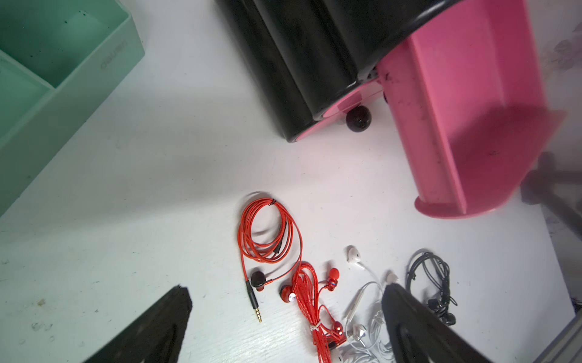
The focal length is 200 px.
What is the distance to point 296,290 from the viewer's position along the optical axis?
8.62 inches

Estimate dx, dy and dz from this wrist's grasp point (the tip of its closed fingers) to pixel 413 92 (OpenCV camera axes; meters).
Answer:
(0.070, -0.096, 0.017)

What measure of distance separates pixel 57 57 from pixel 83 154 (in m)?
0.085

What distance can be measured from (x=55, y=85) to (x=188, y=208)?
14.8 centimetres

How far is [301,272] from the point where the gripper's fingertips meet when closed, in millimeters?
142

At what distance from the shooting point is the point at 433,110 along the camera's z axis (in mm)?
108

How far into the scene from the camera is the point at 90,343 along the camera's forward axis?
0.159 metres

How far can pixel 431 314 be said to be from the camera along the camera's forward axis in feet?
0.241

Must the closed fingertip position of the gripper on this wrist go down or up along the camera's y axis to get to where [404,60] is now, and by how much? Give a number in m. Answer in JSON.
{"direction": "up", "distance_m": 0.110}

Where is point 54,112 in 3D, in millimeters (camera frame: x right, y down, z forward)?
(-171, -46, 150)

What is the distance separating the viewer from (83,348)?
15.7cm

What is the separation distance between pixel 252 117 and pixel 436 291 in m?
0.348

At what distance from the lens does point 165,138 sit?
202 mm

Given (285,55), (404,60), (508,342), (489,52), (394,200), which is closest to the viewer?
(404,60)

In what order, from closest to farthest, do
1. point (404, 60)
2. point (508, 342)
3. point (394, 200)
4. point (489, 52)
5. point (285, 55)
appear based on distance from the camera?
point (404, 60) < point (285, 55) < point (489, 52) < point (394, 200) < point (508, 342)

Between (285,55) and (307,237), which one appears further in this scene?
(307,237)

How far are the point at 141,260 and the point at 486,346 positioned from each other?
19.59 inches

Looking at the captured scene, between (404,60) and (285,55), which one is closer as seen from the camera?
(404,60)

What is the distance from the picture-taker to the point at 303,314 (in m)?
0.218

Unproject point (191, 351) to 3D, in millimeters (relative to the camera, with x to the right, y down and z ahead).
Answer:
(-85, 144, 182)

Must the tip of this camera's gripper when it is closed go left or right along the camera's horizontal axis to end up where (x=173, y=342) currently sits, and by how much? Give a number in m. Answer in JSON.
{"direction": "left", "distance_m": 0.046}

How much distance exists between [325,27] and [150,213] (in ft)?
0.666

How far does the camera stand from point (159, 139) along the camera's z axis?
0.200 m

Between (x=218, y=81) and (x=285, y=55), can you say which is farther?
(x=218, y=81)

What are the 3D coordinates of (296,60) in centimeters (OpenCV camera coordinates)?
(0.7, -8.8, 16.0)

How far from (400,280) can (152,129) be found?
0.346 meters

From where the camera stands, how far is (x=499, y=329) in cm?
33.8
